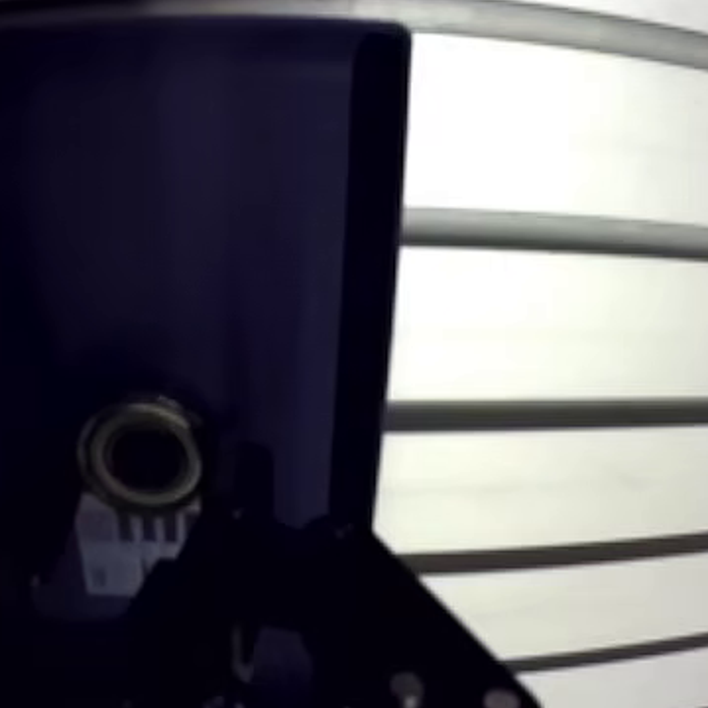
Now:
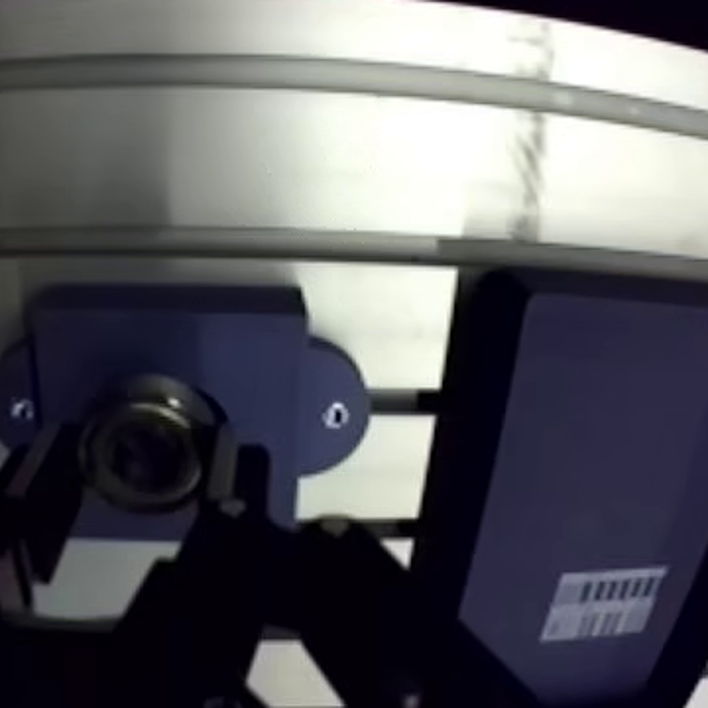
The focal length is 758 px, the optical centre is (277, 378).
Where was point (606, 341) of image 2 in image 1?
[10, 127]
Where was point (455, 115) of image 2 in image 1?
out of view
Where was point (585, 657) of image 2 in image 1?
hidden
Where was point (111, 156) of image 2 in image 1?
out of view
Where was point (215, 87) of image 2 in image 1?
out of view
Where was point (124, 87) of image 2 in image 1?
out of view
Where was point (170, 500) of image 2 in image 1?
moved
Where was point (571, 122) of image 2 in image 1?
out of view
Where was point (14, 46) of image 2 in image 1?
out of view
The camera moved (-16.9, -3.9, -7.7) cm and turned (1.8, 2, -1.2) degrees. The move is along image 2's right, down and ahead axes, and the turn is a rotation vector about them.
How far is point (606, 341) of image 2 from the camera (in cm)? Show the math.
Same point in image 1: (10, 127)
Lens distortion: too large to triangulate
Depth ≈ 22.8 cm
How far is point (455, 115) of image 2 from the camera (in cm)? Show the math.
Same point in image 1: out of view, so can't triangulate
Depth ≈ 20.2 cm
